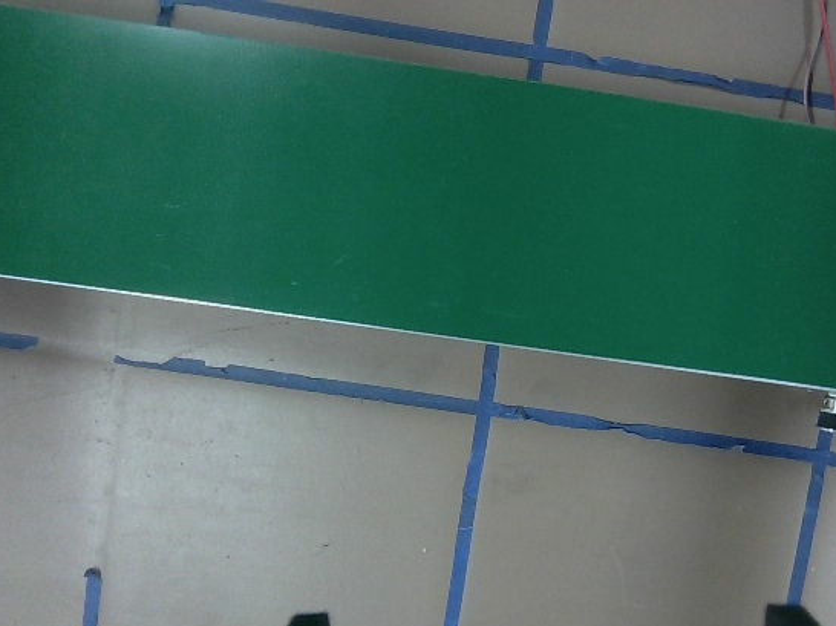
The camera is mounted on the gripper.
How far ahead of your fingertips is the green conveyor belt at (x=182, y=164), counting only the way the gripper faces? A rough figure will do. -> 26 centimetres.
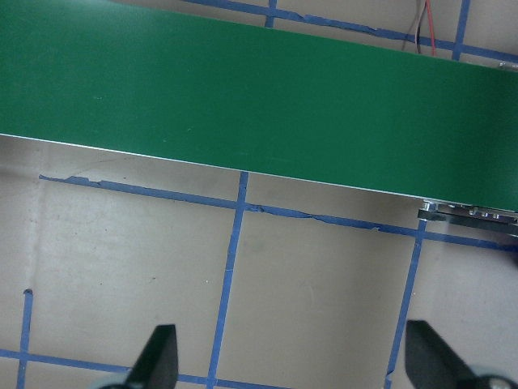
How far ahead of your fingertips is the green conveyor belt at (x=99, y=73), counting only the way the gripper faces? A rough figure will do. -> 25 centimetres.
